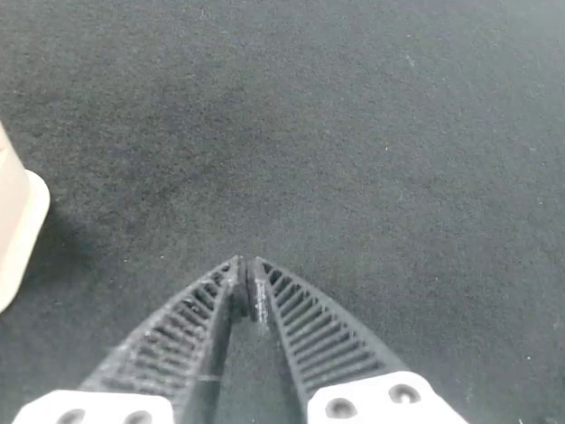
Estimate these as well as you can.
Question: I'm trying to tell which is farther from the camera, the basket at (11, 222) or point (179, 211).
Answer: point (179, 211)

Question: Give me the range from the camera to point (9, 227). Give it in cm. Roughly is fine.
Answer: 16 cm

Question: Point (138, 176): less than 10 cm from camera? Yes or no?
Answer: no

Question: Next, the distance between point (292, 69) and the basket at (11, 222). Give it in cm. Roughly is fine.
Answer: 18 cm

